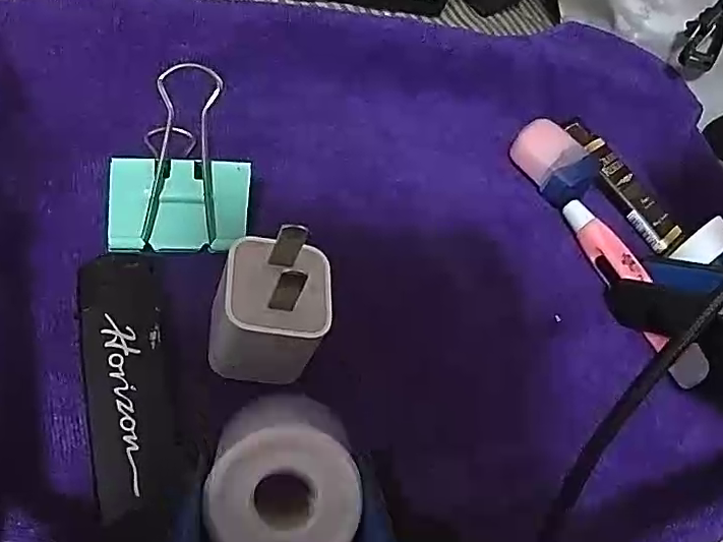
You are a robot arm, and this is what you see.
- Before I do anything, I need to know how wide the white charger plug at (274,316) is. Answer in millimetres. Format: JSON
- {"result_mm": 29}
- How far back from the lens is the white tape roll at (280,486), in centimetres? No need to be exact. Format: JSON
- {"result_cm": 12}
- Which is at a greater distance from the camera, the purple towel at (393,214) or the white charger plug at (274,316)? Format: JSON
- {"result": "purple towel"}
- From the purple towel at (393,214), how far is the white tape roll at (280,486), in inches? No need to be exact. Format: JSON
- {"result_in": 5}
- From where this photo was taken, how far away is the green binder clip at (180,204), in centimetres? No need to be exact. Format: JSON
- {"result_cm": 18}
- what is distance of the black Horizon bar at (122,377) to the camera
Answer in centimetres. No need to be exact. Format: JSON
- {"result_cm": 15}
